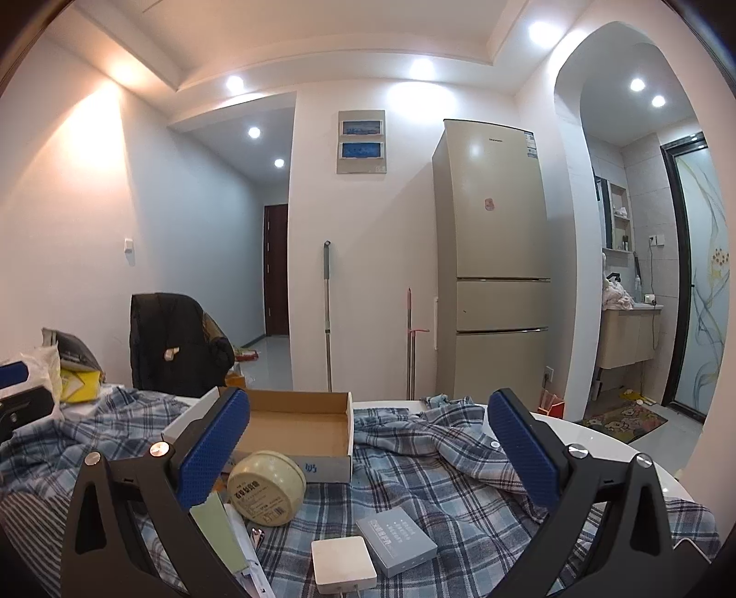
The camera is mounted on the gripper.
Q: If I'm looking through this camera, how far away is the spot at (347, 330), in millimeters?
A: 1750 mm
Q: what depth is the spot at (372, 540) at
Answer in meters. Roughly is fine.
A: 0.18 m
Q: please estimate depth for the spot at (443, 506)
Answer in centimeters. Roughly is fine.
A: 23 cm
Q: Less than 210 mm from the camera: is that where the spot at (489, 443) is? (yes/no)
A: no
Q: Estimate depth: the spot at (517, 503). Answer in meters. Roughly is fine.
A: 0.21 m
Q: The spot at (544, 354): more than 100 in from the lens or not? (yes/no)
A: no
